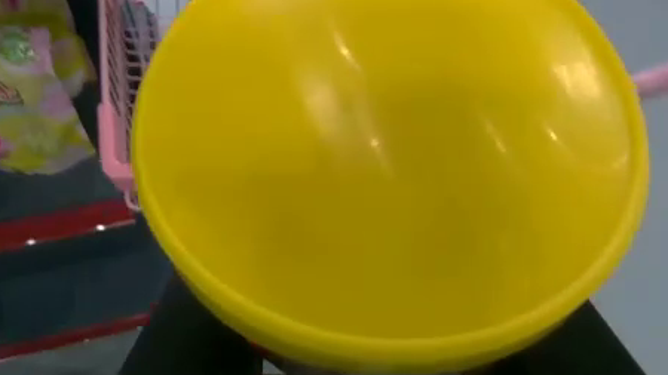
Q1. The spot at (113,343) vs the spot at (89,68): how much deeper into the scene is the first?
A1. Approx. 14.7 inches.

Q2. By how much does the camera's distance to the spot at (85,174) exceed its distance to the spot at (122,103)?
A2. Approx. 6.7 inches.

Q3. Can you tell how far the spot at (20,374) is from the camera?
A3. Approx. 36.3 inches.

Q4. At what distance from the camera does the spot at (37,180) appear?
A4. Approx. 23.7 inches.

